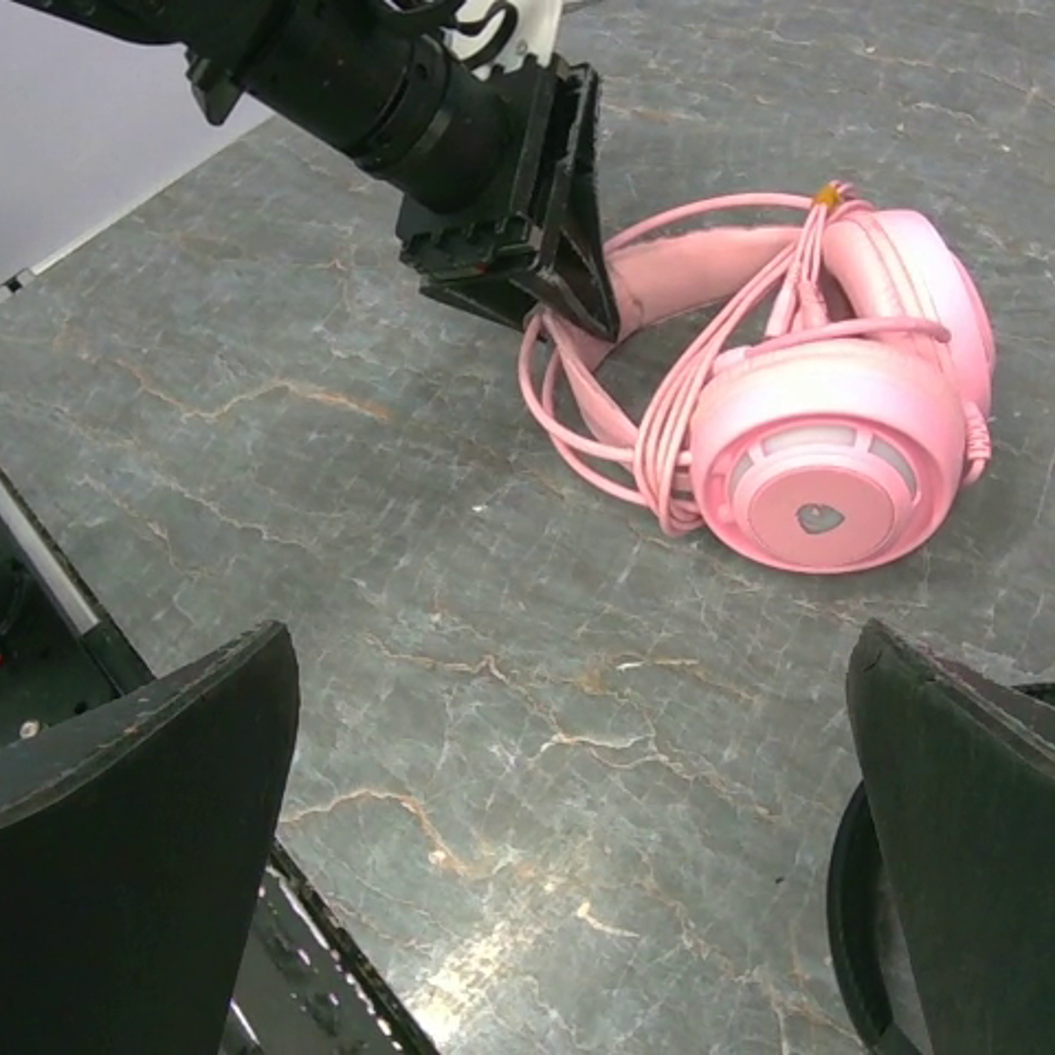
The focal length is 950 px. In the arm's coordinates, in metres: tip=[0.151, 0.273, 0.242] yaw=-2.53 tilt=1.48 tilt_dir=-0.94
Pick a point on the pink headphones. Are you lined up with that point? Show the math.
Pink headphones: pixel (803, 445)
Where the gripper would land if lowered vertically: (692, 929)
Error right in the image ≈ 0.055 m
Error up in the image ≈ 0.143 m
Image right, in the arm's axes = (cos(yaw), sin(yaw)) = (cos(-2.53), sin(-2.53)) = (-0.819, -0.574)
Image up, in the arm's axes = (-sin(yaw), cos(yaw)) = (0.574, -0.819)
Move = error right * image right + error up * image up = 0.055 * (-0.819, -0.574) + 0.143 * (0.574, -0.819) = (0.037, -0.149) m
New position = tip + move = (0.151, 0.273) + (0.037, -0.149) = (0.188, 0.124) m
Length of the move = sqrt(0.037^2 + (-0.149)^2) = 0.154 m
Lined up (within 0.02 m)? 0.154 >= 0.02, so no
